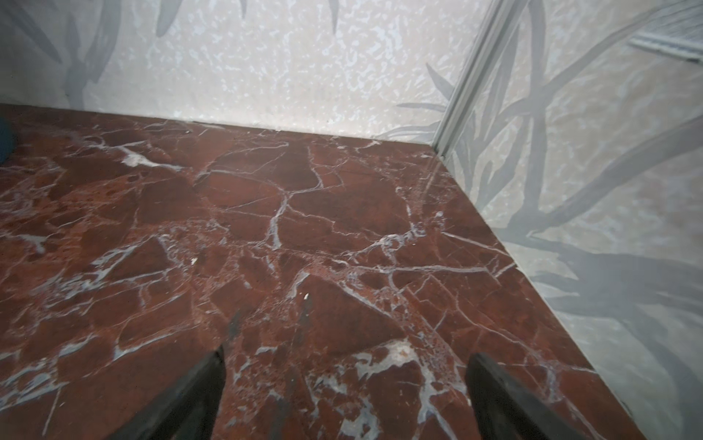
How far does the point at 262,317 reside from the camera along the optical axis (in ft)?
0.636

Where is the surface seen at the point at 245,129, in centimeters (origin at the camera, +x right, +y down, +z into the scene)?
(-14.7, -13.1, 37.6)

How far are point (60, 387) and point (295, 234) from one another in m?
0.180

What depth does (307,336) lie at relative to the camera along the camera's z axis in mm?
191

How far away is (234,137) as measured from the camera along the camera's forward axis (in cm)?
35.6

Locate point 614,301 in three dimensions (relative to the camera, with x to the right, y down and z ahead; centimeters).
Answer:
(28.2, 7.7, 25.5)

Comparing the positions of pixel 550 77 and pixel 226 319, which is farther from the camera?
pixel 550 77

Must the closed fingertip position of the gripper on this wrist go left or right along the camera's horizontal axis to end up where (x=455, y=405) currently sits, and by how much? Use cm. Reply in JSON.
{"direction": "right", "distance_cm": 8.2}

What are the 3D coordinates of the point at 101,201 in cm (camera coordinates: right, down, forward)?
(-23.4, -1.9, 24.0)

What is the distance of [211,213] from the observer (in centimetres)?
25.5

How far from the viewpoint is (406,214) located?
312 millimetres

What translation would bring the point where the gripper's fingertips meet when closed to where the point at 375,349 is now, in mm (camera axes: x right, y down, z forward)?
(27, 43, 99)

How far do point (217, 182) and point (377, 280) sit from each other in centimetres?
21.0

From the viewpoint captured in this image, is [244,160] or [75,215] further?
[244,160]

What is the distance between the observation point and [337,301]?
215mm

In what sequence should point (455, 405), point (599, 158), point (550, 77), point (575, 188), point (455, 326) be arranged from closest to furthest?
point (455, 405) → point (455, 326) → point (599, 158) → point (575, 188) → point (550, 77)

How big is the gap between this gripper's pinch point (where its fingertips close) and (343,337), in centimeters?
10.7

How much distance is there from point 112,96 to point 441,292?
51.4cm

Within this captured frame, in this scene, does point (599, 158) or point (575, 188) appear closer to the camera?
point (599, 158)

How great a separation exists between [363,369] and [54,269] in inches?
9.68

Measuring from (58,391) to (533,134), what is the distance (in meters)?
0.512

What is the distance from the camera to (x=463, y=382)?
7.44 inches

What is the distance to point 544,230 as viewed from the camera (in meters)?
0.323

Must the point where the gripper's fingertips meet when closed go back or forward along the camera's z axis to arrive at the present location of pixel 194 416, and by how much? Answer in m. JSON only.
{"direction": "back", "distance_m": 0.017}

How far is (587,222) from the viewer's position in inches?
10.95

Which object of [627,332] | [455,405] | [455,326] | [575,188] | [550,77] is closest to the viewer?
[455,405]

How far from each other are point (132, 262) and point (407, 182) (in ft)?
1.064
